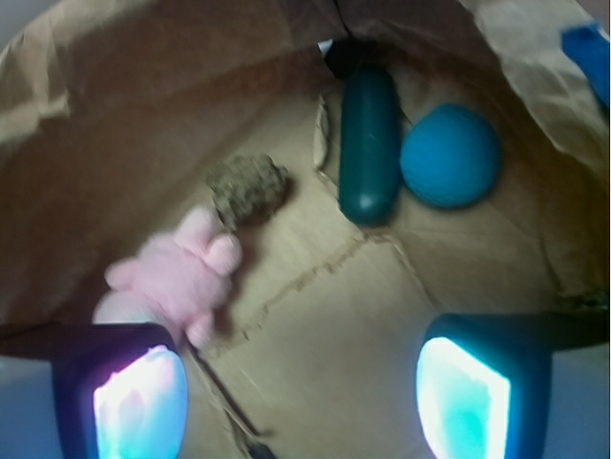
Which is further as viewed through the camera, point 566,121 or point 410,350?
point 410,350

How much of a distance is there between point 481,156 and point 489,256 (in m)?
0.050

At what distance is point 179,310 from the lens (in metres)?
0.134

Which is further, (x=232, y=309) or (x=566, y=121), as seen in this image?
(x=232, y=309)

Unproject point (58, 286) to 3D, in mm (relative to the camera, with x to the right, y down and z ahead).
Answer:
(-121, 27, 158)

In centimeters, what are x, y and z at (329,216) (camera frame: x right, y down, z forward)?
(1.9, -0.9, 15.6)

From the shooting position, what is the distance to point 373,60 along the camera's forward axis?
14.2 cm

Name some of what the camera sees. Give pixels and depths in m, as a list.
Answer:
- rock [249, 187]: 0.138 m
- teal ball [452, 157]: 0.118 m
- dark green cucumber-shaped toy [370, 143]: 0.131 m
- pink plush [181, 273]: 0.134 m

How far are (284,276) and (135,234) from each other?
8.5 cm

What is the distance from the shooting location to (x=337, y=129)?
0.150 m

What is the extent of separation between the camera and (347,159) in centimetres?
13.5

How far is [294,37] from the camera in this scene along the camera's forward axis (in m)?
0.109

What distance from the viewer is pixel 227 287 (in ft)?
0.480

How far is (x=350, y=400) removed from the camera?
0.467 ft

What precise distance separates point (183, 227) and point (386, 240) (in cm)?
9.2

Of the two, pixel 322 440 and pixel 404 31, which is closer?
pixel 404 31

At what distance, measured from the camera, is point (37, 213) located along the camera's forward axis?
0.130 m

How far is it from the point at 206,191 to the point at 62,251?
0.254 feet
